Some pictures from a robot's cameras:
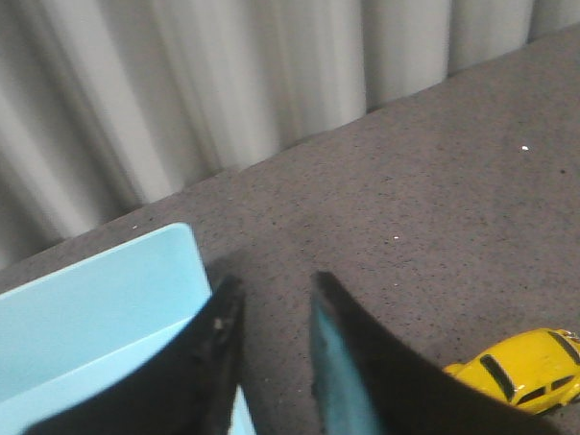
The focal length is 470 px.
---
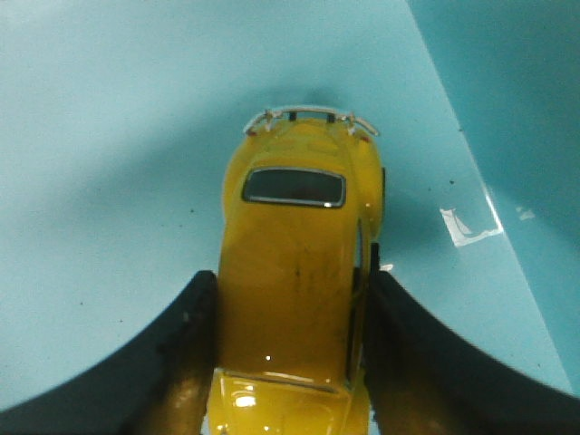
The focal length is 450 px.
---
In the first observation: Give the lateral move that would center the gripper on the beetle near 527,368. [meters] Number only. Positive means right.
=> 0.159
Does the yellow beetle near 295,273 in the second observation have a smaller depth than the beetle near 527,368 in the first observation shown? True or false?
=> True.
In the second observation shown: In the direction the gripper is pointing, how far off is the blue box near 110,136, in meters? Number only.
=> 0.070
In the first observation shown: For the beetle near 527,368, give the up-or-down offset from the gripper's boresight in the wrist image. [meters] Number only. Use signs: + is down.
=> 0.131
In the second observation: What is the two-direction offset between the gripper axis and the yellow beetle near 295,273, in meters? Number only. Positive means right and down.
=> [0.001, -0.021]
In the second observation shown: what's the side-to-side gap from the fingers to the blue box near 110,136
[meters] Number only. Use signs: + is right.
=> -0.066
